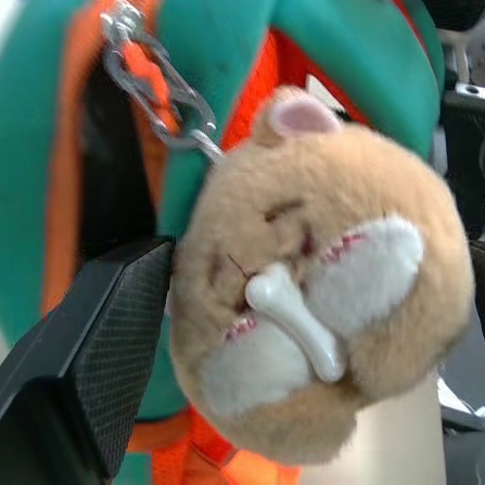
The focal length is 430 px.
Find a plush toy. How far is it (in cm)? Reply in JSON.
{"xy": [323, 281], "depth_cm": 7.8}
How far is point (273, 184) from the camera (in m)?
0.085
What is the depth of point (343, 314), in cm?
7.8
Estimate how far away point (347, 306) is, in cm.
7.7
